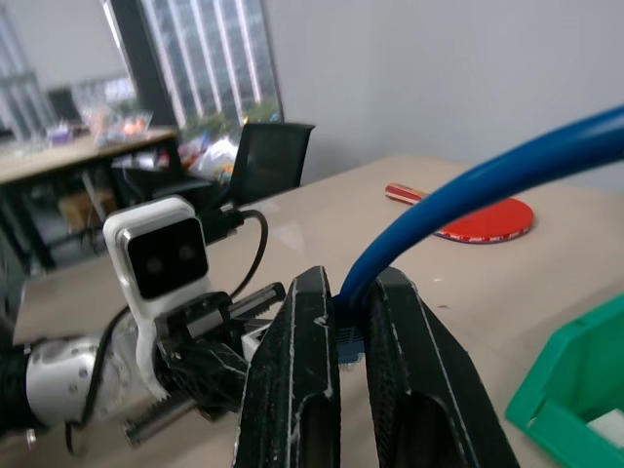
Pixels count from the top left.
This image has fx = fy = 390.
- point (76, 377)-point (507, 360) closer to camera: point (76, 377)
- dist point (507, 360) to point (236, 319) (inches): 9.1
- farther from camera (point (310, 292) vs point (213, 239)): point (213, 239)
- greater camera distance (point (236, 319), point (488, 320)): point (488, 320)
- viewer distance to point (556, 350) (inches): 8.9
